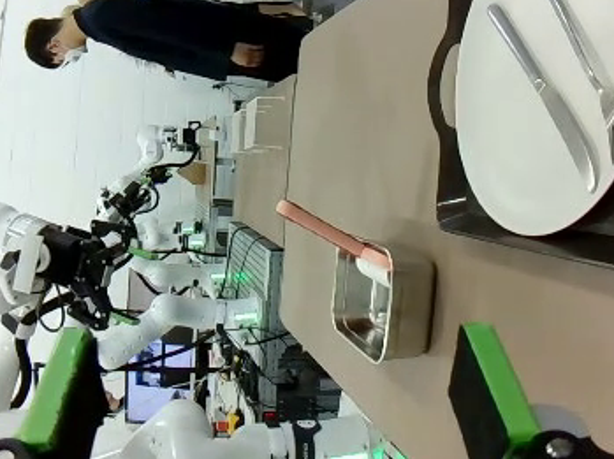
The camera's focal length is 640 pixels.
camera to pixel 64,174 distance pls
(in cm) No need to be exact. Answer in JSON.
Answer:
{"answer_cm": 395}
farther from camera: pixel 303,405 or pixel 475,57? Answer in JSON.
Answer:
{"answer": "pixel 303,405"}
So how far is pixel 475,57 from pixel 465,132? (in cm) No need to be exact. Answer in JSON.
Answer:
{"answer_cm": 7}
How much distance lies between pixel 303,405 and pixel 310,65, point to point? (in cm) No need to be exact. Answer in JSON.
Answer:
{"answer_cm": 161}
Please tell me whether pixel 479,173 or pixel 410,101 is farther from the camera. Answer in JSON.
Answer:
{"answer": "pixel 410,101"}
